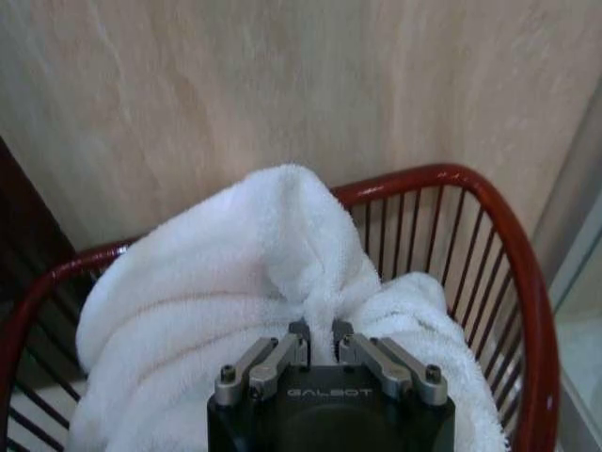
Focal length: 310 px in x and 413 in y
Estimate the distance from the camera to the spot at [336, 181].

284 mm

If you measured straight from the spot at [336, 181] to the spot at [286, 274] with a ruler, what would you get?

103 mm

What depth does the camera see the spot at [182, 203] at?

279 mm

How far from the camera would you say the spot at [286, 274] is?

209 mm

